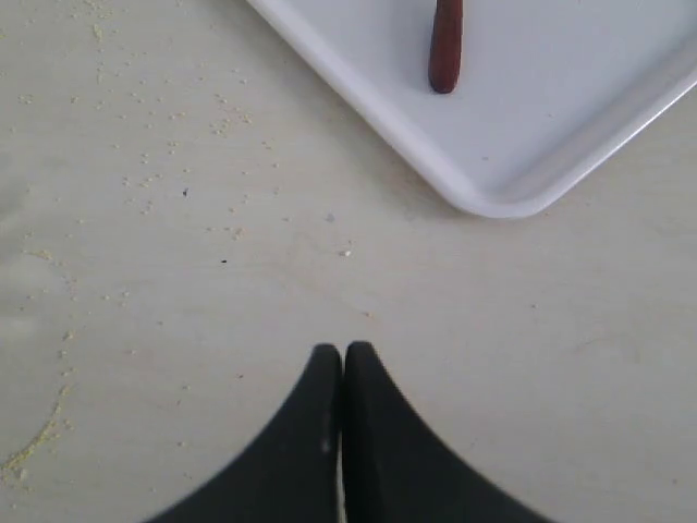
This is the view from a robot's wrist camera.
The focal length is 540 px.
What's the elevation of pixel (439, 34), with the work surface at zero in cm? roughly 1.8 cm
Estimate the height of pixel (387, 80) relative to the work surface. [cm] roughly 0.0 cm
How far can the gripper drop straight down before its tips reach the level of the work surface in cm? roughly 11.1 cm
